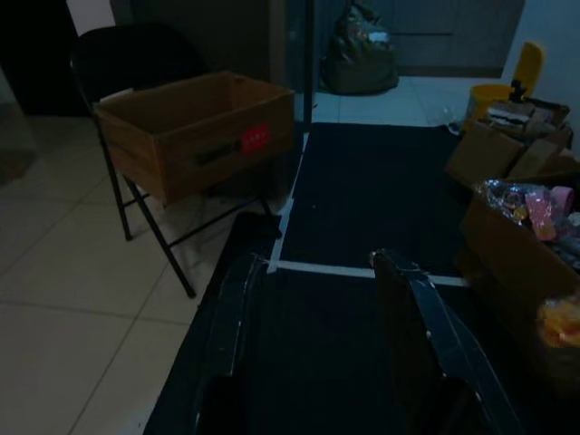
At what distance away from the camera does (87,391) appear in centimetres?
95.6

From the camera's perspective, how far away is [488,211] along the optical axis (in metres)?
1.03

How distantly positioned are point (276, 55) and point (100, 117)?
0.61 m

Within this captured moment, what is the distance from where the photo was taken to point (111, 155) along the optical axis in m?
1.02

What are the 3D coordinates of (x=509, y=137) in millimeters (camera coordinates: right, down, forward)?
(827, -300, 1426)

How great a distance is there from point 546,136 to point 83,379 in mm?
1715

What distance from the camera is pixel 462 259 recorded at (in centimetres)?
121.5

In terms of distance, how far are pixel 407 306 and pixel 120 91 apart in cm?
124.0

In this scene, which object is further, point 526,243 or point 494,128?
point 494,128

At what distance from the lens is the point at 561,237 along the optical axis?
34.87 inches

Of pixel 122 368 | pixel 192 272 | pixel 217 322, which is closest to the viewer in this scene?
pixel 217 322

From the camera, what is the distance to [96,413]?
0.91 meters

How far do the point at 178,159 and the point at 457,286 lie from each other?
927 mm

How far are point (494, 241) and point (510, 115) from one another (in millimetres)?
687

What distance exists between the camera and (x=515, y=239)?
95.7 cm

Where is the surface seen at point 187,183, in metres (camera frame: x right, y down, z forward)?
(-0.265, -0.079, 0.915)

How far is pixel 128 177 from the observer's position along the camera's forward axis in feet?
3.29

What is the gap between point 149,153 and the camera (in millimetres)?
848

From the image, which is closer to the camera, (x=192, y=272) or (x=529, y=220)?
(x=529, y=220)

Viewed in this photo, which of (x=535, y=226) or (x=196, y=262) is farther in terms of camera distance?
(x=196, y=262)

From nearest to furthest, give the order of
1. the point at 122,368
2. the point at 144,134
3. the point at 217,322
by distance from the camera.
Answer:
the point at 217,322 < the point at 144,134 < the point at 122,368

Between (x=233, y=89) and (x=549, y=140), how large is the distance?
3.728ft

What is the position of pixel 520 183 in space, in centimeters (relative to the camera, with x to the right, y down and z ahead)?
(62.7, -8.8, 102.9)
